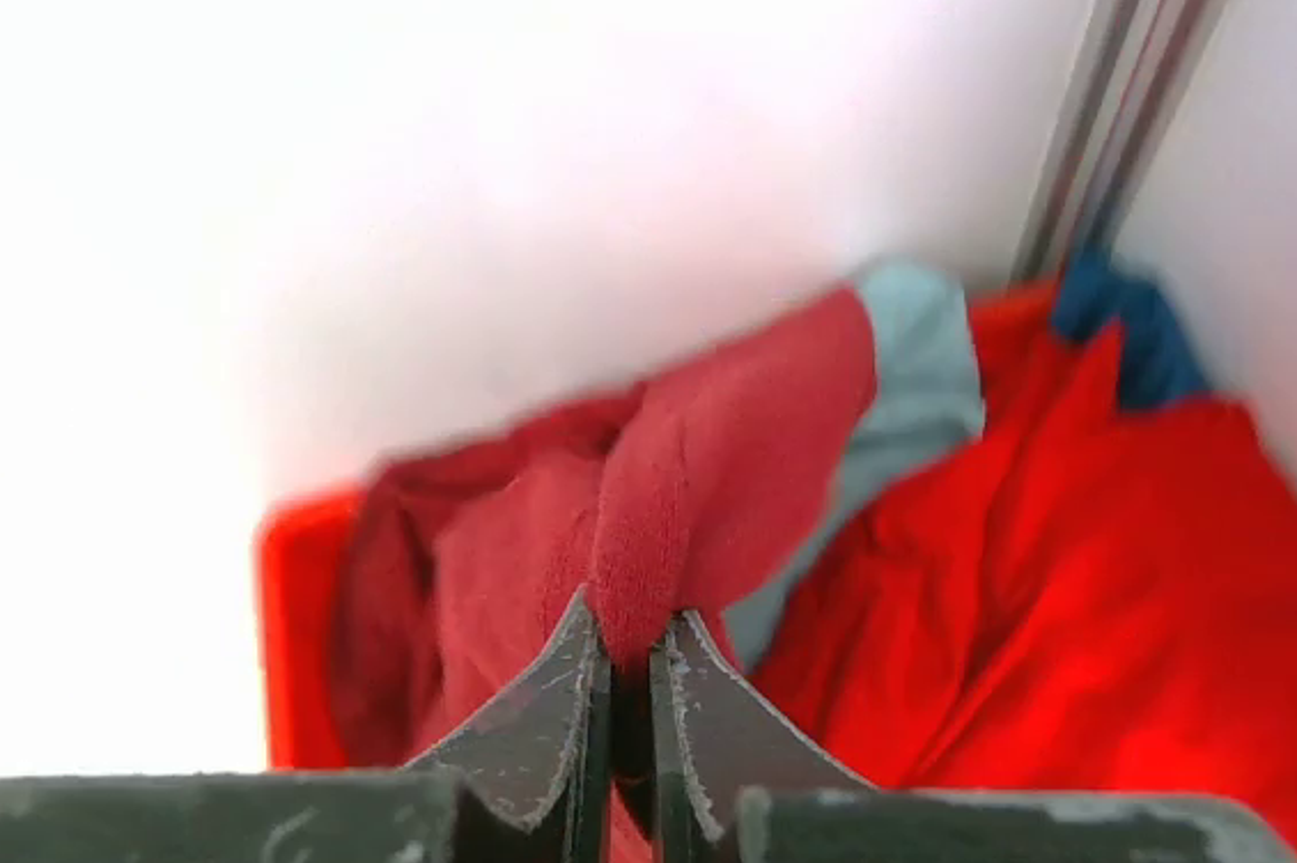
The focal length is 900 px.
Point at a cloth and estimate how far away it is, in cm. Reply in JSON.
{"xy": [1162, 375], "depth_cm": 40.4}
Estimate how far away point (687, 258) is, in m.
0.385
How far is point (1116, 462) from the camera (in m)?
0.369
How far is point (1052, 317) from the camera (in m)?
0.430
